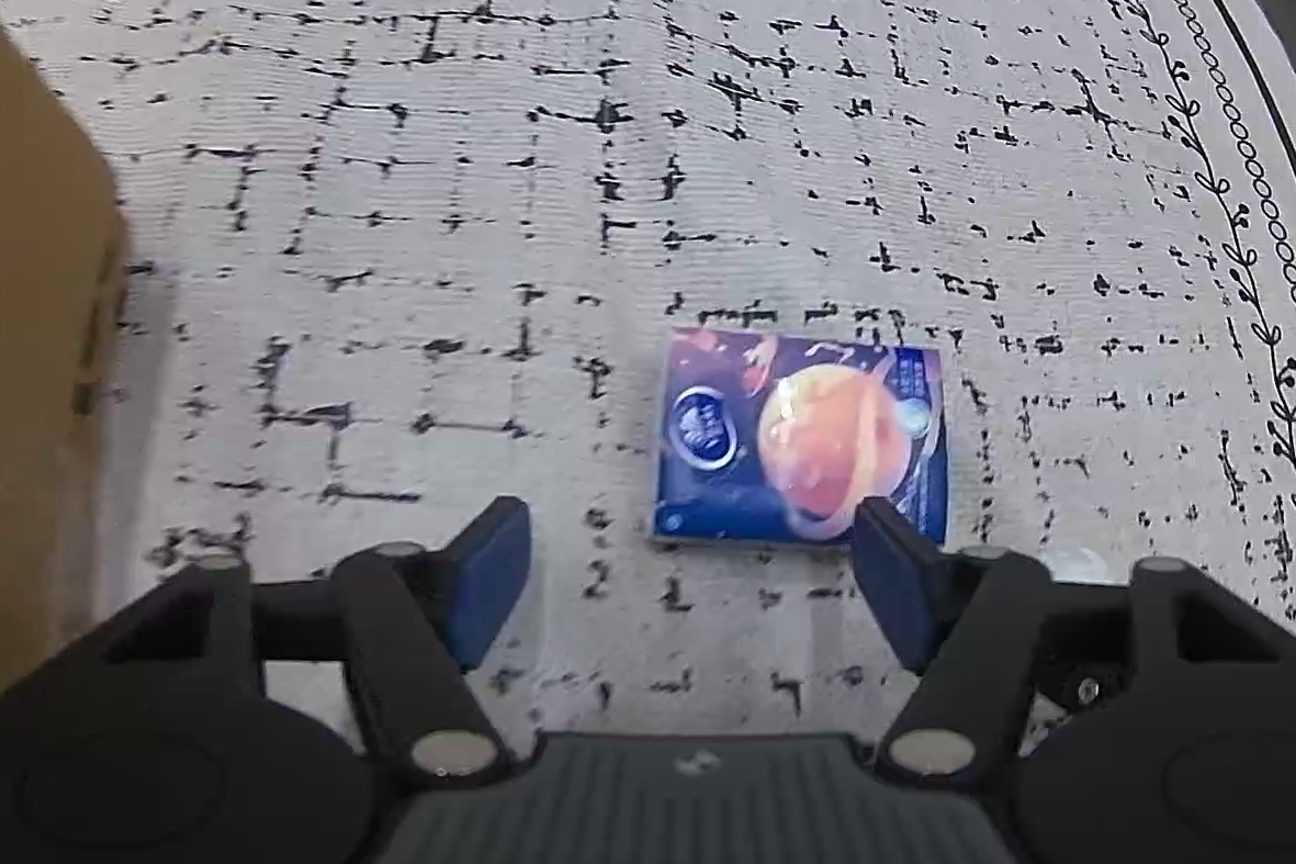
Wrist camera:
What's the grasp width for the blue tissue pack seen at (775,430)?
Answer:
About 0.05 meters
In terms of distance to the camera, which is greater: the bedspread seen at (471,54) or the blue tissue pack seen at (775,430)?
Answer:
The bedspread
